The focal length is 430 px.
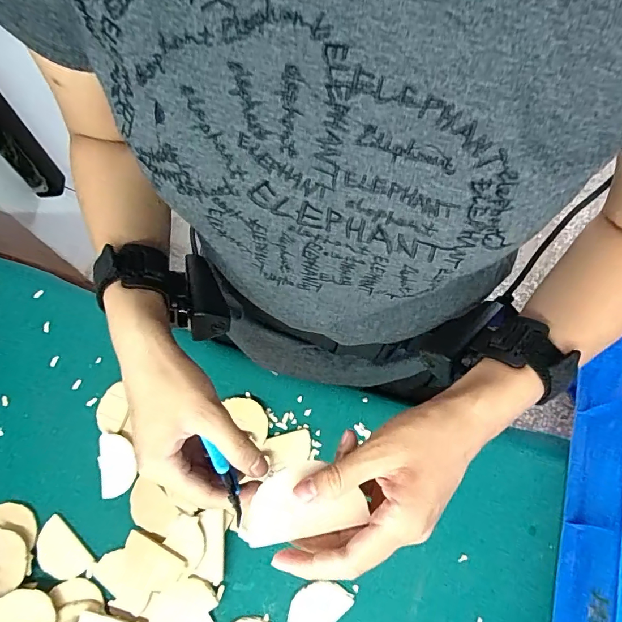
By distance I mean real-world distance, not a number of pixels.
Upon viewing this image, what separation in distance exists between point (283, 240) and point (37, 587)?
0.472 m

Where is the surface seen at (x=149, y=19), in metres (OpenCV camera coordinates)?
(-0.062, -0.112, 0.169)

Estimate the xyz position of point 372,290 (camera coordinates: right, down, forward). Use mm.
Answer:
(36, -12, 251)

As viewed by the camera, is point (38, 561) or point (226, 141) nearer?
point (226, 141)

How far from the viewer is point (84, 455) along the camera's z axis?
48.8cm

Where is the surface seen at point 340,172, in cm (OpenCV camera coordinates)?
(1.3, -6.0, 19.0)

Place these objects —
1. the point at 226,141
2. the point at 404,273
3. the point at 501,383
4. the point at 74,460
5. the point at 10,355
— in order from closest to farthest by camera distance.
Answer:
the point at 226,141
the point at 404,273
the point at 501,383
the point at 74,460
the point at 10,355

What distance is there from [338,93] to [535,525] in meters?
0.476

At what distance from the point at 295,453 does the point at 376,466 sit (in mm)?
258

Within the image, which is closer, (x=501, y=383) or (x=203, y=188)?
(x=203, y=188)

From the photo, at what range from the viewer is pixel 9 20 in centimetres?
23.9

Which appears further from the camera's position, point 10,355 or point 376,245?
point 10,355

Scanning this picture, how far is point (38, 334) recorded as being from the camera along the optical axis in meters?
0.548

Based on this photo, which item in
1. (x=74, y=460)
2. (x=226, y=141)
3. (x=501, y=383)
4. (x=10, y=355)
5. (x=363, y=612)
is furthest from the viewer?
(x=10, y=355)

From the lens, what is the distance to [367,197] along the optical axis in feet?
0.634

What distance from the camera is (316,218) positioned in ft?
0.685

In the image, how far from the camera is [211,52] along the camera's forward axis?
0.565ft

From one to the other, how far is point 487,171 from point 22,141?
0.916 metres

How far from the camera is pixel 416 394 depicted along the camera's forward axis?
1.634ft

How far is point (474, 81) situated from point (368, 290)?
121 millimetres

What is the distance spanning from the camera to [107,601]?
426mm

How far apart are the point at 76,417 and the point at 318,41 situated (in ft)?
1.647

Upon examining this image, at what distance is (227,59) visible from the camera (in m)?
0.172
